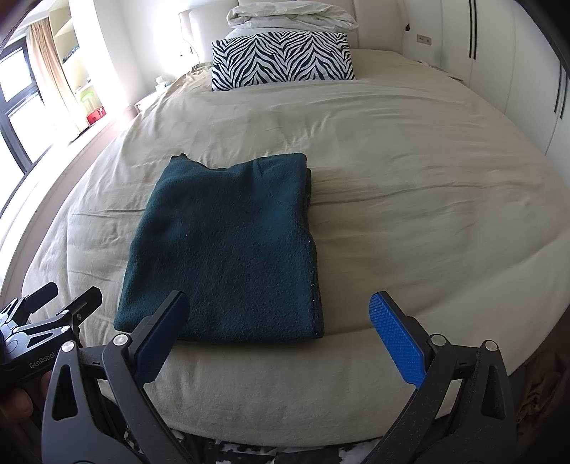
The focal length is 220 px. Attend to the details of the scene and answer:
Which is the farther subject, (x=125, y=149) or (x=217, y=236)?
(x=125, y=149)

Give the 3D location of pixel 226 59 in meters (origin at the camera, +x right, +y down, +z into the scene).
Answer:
(-0.227, -0.718, 0.710)

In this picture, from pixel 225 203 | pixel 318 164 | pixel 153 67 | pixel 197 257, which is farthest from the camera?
pixel 153 67

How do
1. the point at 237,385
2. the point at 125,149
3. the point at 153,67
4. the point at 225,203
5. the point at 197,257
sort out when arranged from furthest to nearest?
the point at 153,67 > the point at 125,149 > the point at 225,203 > the point at 197,257 > the point at 237,385

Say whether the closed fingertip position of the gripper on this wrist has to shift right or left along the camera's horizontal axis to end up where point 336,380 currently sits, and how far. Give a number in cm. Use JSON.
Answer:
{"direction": "right", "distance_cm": 4.9}

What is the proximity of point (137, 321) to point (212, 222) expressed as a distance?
0.464 feet

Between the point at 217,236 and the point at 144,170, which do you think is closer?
the point at 217,236

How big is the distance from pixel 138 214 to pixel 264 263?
27.7cm

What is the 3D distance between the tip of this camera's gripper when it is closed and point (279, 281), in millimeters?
61

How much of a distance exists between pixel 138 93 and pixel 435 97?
2.506m

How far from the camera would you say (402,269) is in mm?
214

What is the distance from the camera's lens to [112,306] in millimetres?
224

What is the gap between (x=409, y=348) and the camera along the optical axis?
62mm

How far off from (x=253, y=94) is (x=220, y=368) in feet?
2.448

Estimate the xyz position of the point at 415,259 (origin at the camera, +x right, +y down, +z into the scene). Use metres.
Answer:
(0.157, 0.035, 0.218)

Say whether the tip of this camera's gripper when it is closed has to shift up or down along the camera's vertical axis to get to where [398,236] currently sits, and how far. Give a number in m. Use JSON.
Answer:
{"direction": "up", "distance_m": 0.027}

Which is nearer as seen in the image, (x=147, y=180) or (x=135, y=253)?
(x=135, y=253)

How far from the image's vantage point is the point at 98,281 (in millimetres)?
253

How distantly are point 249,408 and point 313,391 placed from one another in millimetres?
61

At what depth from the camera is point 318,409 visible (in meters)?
0.141

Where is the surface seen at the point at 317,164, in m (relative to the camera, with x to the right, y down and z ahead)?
(0.062, -0.105, 0.344)

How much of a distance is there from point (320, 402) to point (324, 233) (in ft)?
0.609

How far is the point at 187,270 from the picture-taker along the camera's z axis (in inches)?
8.45

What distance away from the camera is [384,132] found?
39.2cm

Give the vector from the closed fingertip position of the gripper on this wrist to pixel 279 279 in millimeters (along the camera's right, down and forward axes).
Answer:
(-1, 8, 61)

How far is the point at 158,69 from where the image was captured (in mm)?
1583

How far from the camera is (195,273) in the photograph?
211 millimetres
